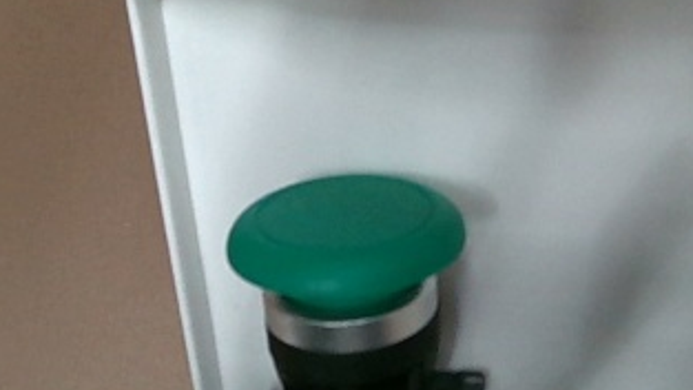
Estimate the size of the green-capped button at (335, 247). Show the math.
Actual size ≈ 3.8 cm
Edge pixels: (229, 247), (461, 247)
Size in pixels = 461 − 229 = 232 px
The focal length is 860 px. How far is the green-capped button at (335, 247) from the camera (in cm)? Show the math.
Depth = focal length × actual size ÷ size in pixels = 860 × 3.8 ÷ 232 = 14.1 cm
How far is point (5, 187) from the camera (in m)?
0.25
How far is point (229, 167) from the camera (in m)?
0.17
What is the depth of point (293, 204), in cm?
14.8
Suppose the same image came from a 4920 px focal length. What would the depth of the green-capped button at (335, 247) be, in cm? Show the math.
Depth = focal length × actual size ÷ size in pixels = 4920 × 3.8 ÷ 232 = 80.6 cm
